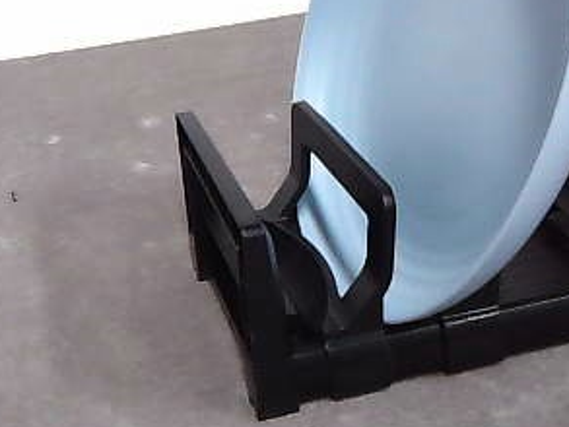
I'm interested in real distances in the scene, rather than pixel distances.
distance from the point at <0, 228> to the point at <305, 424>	0.235 m
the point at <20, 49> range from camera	0.761 m
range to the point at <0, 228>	0.473 m
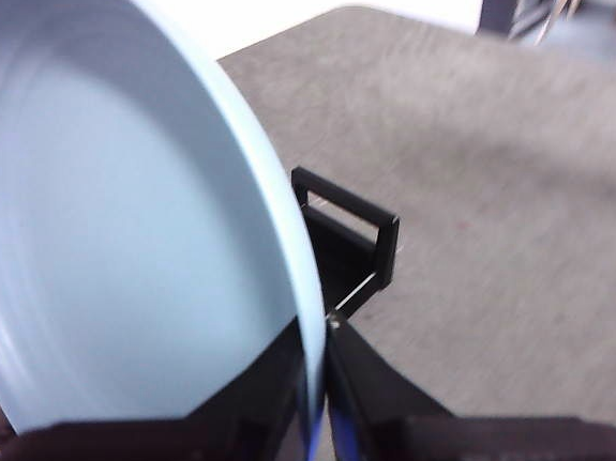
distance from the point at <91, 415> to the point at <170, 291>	0.076 m
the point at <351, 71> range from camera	0.790 m
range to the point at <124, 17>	0.133 m
